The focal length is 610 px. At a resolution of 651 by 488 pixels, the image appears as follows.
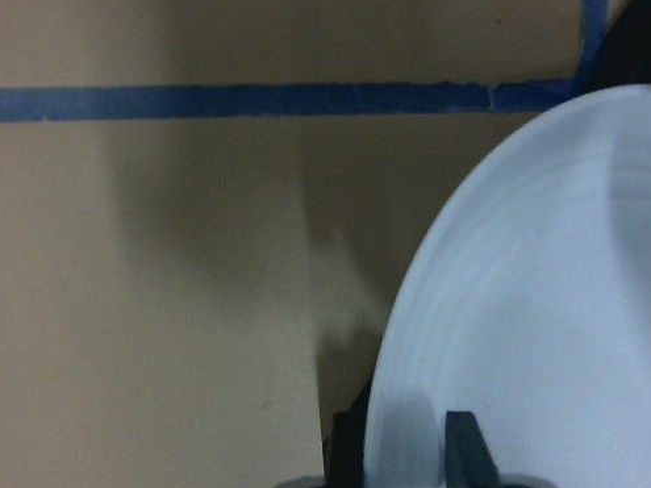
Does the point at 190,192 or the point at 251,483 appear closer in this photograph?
the point at 190,192

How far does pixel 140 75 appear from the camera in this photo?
182 millimetres

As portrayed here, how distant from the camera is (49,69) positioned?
179mm

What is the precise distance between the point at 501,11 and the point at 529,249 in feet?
0.24

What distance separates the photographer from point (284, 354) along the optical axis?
21.3cm

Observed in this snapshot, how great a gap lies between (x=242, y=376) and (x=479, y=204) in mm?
103

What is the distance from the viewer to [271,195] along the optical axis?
0.20 m

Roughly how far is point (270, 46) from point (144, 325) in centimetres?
10.0

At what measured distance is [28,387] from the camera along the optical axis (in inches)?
8.32

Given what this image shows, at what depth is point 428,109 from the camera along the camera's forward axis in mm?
190

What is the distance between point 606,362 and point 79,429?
18.0 cm

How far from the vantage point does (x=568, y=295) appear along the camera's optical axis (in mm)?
189

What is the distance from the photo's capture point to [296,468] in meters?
0.23

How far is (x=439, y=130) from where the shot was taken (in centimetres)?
19.2

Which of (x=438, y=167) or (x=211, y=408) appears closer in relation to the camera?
(x=438, y=167)

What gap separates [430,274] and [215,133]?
0.08m

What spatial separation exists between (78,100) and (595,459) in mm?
196

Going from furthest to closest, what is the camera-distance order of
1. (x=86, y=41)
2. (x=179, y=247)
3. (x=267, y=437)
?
(x=267, y=437), (x=179, y=247), (x=86, y=41)

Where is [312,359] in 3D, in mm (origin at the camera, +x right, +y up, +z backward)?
(-5, -40, -215)

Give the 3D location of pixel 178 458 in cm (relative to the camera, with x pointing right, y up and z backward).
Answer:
(-5.3, -7.7, -22.4)

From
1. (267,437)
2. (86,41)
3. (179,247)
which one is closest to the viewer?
(86,41)

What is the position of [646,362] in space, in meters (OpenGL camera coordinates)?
(0.105, -0.039, -0.195)

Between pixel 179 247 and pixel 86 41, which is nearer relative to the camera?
pixel 86 41
